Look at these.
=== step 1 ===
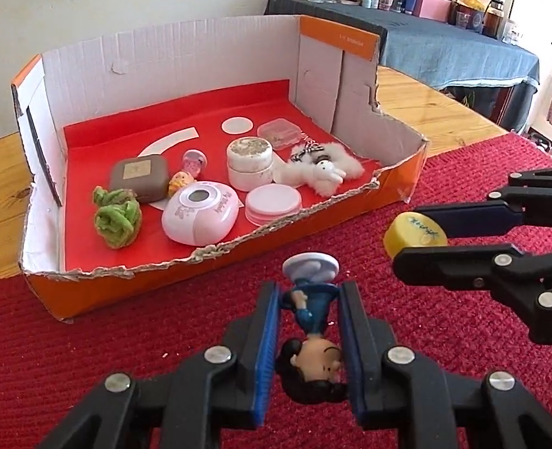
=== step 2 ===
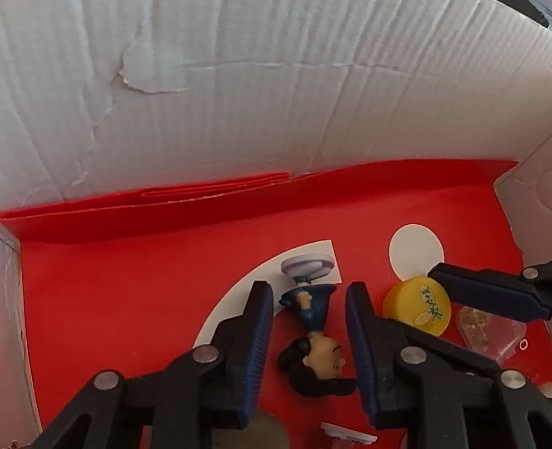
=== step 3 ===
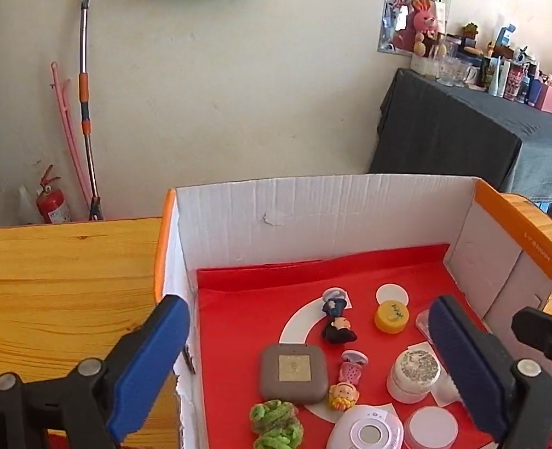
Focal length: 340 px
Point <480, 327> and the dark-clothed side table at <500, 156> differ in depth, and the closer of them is point <480, 327>.
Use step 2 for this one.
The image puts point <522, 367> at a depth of 5.3 in.
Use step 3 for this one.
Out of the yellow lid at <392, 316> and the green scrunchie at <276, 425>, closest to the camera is the green scrunchie.
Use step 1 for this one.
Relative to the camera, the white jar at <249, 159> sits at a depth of 9.4 in.
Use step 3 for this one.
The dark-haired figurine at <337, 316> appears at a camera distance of 10.5 in.
